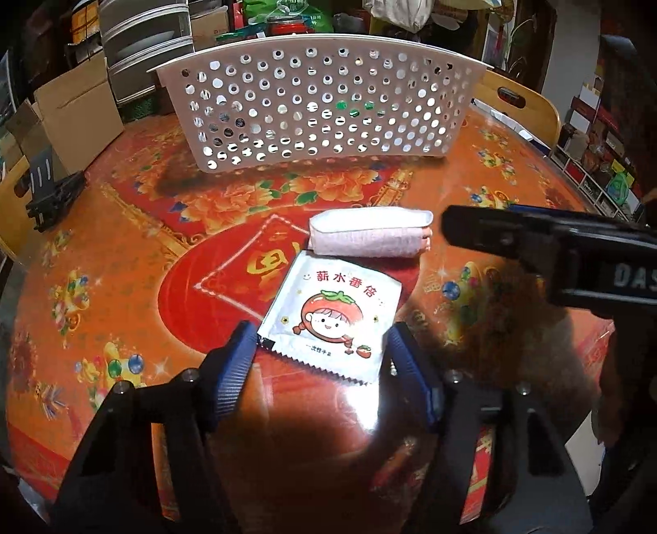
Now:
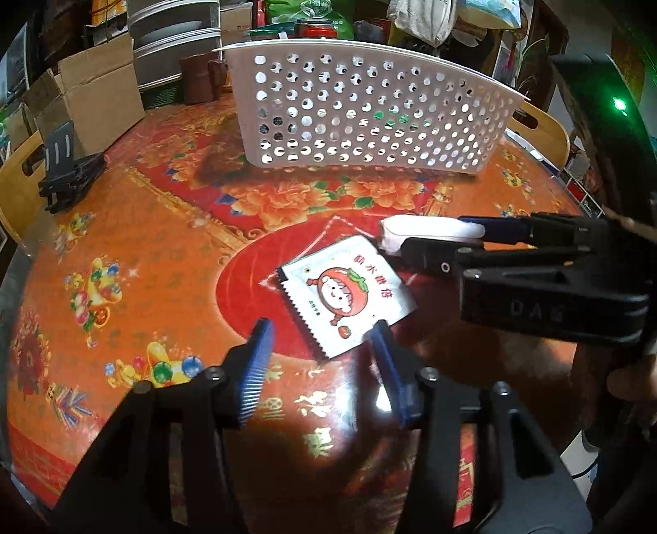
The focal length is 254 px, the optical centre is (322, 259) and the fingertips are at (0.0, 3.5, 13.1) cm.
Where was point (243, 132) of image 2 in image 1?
[189, 141]
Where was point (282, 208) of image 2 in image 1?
[224, 212]
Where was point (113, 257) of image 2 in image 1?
[84, 269]
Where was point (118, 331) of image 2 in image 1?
[84, 334]
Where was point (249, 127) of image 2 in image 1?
[192, 136]
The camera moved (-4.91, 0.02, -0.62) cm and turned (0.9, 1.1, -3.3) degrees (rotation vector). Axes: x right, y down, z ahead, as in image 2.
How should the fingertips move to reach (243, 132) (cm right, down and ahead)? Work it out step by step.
In image 1: (189, 141)
Lens distortion: too large to triangulate
Depth by eye ≈ 18.8 cm
Right of the camera ≈ -6.7 cm
Down from the camera ≈ -10.7 cm
Offset = (right, down, depth) - fingertips = (-6.7, -10.7, 18.8) - (0.0, 3.5, 13.1) = (-6.7, -14.2, 5.7) cm
Is that point where the fingertips would close? no
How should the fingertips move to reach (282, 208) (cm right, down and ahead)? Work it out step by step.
In image 1: (224, 212)
Lens distortion: too large to triangulate
Depth by eye ≈ 19.9 cm
Right of the camera ≈ -3.3 cm
Down from the camera ≈ -4.0 cm
Offset = (right, down, depth) - fingertips = (-3.3, -4.0, 19.9) - (0.0, 3.5, 13.1) = (-3.3, -7.5, 6.8) cm
Is that point where the fingertips would close? no
